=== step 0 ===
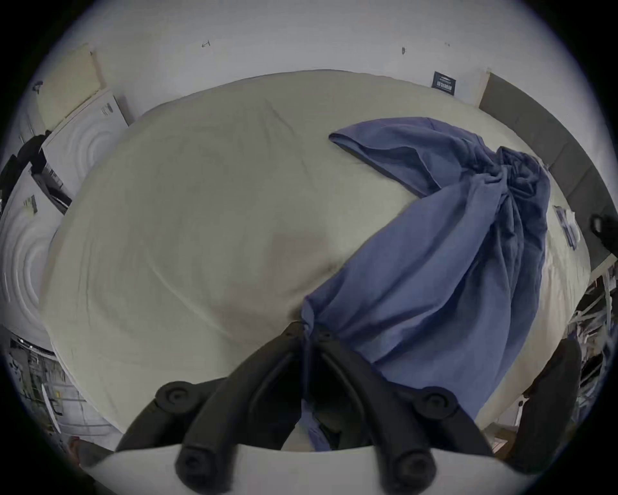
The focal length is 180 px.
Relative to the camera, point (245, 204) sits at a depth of 15.5 cm.
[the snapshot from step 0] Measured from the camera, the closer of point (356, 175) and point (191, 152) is point (356, 175).
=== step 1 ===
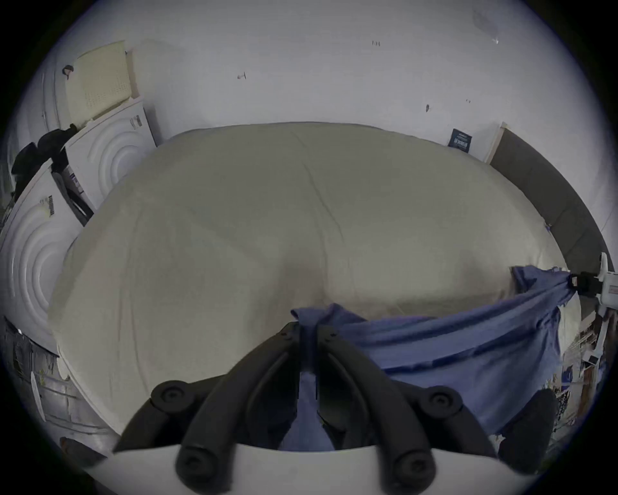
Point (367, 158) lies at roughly 47.7 cm from the camera.
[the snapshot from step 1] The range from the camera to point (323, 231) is 28.7 cm.
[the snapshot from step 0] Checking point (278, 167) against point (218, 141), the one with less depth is point (278, 167).
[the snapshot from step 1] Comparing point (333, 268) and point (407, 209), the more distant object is point (407, 209).
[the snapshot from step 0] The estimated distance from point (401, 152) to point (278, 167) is 14.1 cm.
